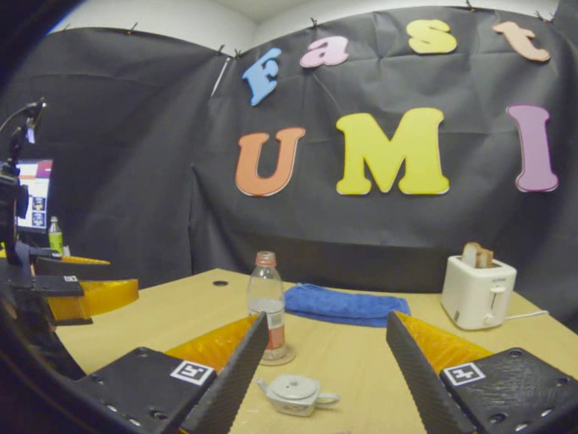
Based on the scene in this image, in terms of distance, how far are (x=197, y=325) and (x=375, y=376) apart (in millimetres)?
408

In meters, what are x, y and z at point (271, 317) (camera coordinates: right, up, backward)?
(-0.033, -0.177, -0.349)

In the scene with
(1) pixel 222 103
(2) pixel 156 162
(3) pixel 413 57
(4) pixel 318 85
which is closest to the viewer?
(3) pixel 413 57

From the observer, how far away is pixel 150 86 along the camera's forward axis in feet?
3.245

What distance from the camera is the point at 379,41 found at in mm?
729

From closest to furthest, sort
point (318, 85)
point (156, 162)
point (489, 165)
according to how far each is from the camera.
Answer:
point (489, 165) < point (318, 85) < point (156, 162)

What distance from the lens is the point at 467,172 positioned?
52.9cm

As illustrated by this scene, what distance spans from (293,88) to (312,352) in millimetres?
1093

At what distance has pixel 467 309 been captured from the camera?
37.1 cm

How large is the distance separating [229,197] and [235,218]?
0.107m

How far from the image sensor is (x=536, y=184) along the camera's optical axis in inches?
14.83

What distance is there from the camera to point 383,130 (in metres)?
0.694

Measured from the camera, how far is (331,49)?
2.835 ft

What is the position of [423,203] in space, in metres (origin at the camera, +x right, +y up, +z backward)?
(0.380, 0.043, -0.611)

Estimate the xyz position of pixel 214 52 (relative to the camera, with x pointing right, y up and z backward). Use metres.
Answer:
(-0.588, 1.254, -1.247)

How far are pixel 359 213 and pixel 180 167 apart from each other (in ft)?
2.944

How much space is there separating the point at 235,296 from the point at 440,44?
128.7cm

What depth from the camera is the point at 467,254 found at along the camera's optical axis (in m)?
0.475

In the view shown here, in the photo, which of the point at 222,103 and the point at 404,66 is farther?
the point at 222,103

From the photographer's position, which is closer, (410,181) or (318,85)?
(410,181)

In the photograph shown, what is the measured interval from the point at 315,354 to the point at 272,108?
41.25 inches

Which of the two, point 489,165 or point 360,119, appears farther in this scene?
point 360,119

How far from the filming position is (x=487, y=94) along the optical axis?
472 millimetres
